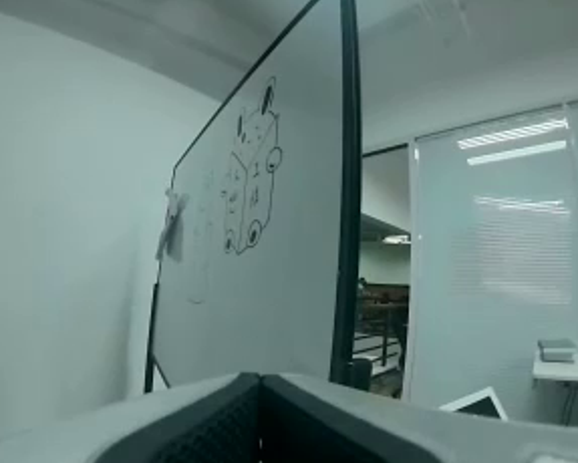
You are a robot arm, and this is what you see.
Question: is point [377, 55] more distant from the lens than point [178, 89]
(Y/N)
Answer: Y

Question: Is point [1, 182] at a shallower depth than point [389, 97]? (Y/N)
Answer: Y

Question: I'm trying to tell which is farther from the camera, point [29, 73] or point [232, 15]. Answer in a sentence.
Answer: Of the pair point [29, 73] and point [232, 15], the one farther out is point [232, 15].

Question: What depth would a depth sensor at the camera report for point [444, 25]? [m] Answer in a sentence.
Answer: The z-distance from the camera to point [444, 25] is 2.29 metres.

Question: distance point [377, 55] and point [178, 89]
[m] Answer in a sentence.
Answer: Between point [377, 55] and point [178, 89], the distance is 1.97 metres.

